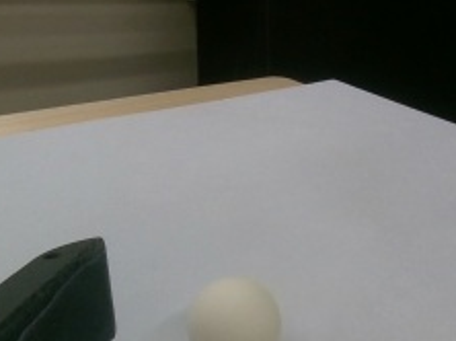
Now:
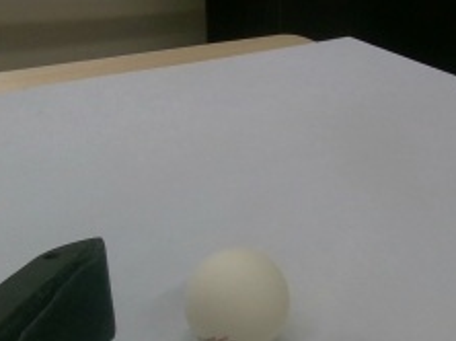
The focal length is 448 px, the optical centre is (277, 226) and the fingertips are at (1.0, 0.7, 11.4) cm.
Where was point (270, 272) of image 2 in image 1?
[264, 297]
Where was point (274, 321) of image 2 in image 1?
[269, 340]
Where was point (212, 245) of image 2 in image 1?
[209, 276]
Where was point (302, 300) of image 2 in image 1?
[294, 324]
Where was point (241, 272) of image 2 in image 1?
[238, 296]
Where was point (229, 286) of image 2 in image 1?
[228, 310]
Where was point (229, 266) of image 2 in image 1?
[226, 292]
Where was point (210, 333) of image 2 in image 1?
out of view
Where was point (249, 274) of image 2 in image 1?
[246, 298]
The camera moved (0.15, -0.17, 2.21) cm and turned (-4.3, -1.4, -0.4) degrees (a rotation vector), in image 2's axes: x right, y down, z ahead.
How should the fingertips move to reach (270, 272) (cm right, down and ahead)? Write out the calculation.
Match in image 1: (264, 297)
Lens distortion: small
Without the rotation = (264, 297) rotated by (4.3, 1.4, 0.4) degrees = (275, 263)
Shift in y = 263 - 272 = -9 px, too small to triangulate
Depth by eye ≈ 16.4 cm
Right of the camera = (x - centre x) × depth / focal length = (270 - 277) × 16.4 / 448 = -0.3 cm
Down from the camera = (y - centre y) × depth / focal length = (272 - 226) × 16.4 / 448 = 1.7 cm
Offset = (right, down, depth) - fingertips = (-0.3, 1.7, 16.4) - (1.0, 0.7, 11.4) = (-1.3, 1.0, 5.0) cm
Between the fingers? no
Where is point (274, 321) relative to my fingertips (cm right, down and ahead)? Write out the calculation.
Match in image 1: (269, 340)
Lens distortion: small
Without the rotation = (269, 340) rotated by (4.3, 1.4, 0.4) degrees = (279, 305)
Shift in y = 305 - 321 = -16 px
Pixels from centre = 305 - 226 = 79 px
Depth = (focal length × move down - pixels from centre × move ahead) / shift = (448 × (-0.17) - 79 × 2.21) / (-16) = (-76.16 - 174.59) / (-16) = -250.75 / (-16) = 15.7 cm
Right of the camera = (x - centre x) × depth / focal length = (274 - 277) × 15.7 / 448 = -0.1 cm
Down from the camera = (y - centre y) × depth / focal length = (321 - 226) × 15.7 / 448 = 3.3 cm
Offset = (right, down, depth) - fingertips = (-0.1, 3.3, 15.7) - (1.0, 0.7, 11.4) = (-1.1, 2.6, 4.3) cm
Between the fingers? no
